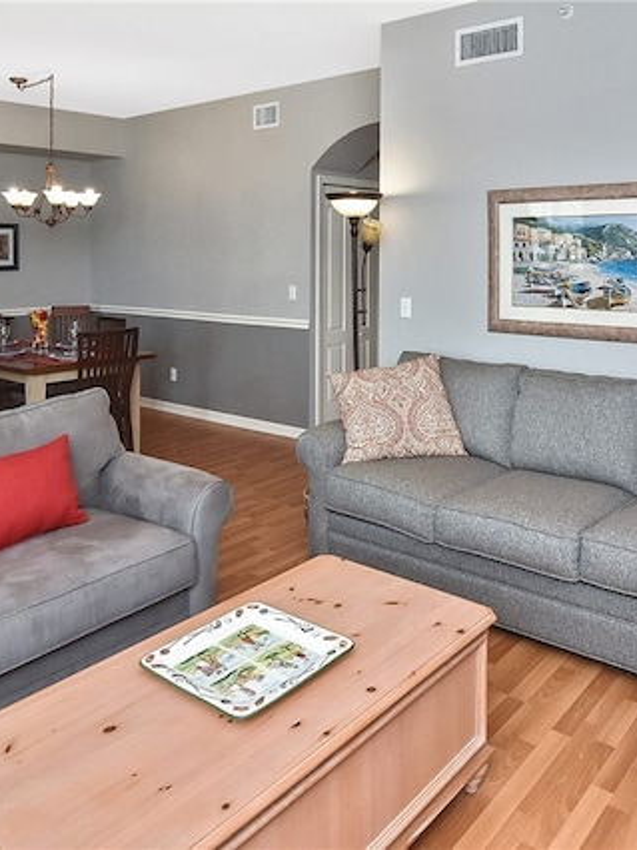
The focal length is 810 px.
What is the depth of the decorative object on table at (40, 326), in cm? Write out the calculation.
Opposite edges: (39, 308), (39, 349)
True span: about 31.0 cm
Span in the image = 349 - 308 = 41 px
Depth = focal length * true span / span in the image = 810 * 31.0 / 41 = 612.4 cm
